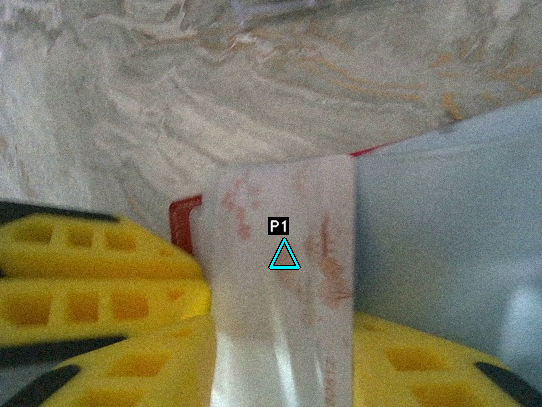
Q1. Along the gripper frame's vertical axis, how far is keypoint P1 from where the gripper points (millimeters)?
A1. up: 21

